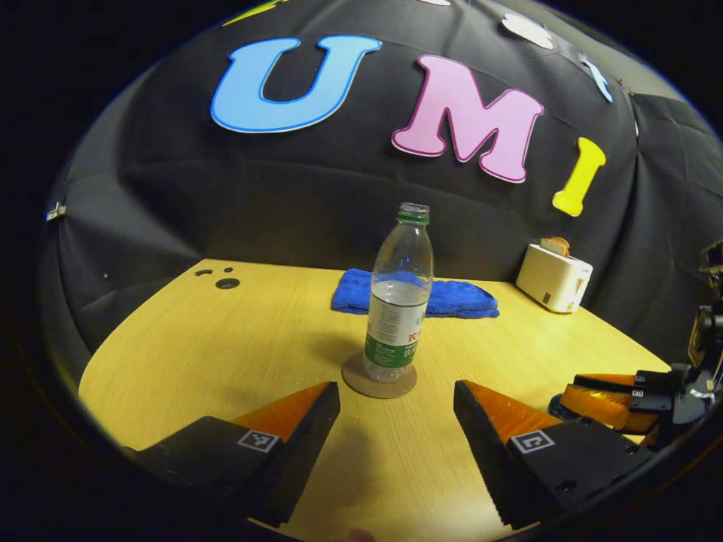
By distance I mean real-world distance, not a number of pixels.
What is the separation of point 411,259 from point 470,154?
0.52 meters

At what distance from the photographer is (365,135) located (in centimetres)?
47.8

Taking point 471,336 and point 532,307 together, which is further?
point 532,307

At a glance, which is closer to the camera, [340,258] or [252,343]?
[252,343]

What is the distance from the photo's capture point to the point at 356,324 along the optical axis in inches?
14.70

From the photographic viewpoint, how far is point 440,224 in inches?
23.92

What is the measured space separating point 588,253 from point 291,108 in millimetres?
1045

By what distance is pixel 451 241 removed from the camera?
63.2 centimetres

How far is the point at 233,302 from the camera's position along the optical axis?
37.8 cm

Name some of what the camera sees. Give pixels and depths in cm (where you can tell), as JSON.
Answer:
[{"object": "water bottle", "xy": [399, 301]}, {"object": "woodgrain counter", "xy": [211, 354], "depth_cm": 24.5}, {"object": "round coaster", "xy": [361, 385], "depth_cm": 23.7}]

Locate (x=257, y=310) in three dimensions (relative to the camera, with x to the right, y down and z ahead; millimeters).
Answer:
(-172, 72, 367)

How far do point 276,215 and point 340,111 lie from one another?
325 millimetres

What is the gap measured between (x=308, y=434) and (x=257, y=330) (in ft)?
0.87

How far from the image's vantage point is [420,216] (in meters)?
0.18

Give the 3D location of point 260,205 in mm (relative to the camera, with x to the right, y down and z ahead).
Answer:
(-251, -182, 538)

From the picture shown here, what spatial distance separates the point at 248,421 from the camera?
8.3 cm

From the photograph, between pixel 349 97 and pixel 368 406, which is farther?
pixel 349 97

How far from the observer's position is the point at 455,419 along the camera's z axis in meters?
0.19
